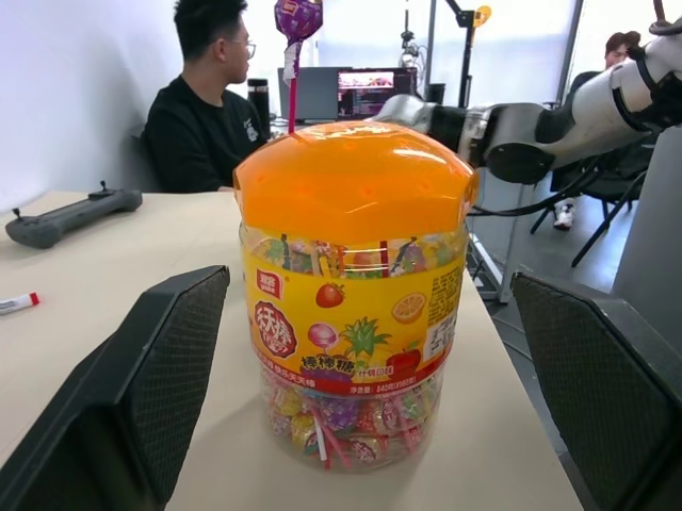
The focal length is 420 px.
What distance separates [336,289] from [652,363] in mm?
146

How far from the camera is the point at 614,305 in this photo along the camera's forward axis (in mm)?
72

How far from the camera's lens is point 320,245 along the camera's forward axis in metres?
0.192

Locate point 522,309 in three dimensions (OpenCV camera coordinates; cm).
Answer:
(4.3, 1.3, 10.1)

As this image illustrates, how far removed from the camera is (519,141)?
397 millimetres

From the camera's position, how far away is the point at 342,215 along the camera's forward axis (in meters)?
0.181

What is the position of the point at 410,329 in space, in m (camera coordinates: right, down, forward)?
(0.036, 0.038, 0.216)

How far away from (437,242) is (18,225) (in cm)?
63.5

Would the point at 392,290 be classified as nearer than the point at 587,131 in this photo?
Yes

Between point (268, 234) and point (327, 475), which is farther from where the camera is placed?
point (327, 475)

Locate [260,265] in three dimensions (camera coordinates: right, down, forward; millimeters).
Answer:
(-41, 5, 213)

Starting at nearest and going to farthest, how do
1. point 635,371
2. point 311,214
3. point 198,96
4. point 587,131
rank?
point 635,371
point 311,214
point 587,131
point 198,96

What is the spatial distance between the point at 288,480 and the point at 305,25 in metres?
0.291

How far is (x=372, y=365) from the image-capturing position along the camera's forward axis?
0.718ft

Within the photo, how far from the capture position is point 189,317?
3.05 inches

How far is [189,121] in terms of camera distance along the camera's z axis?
1.101 meters

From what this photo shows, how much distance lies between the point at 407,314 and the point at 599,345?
14.2 cm

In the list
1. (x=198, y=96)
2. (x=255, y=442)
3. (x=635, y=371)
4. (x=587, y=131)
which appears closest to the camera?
(x=635, y=371)

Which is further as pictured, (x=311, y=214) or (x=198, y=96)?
(x=198, y=96)

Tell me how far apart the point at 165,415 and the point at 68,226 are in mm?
674

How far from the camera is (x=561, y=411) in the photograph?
0.080 meters

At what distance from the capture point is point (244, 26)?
1.076 metres

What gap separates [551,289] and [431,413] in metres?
0.214
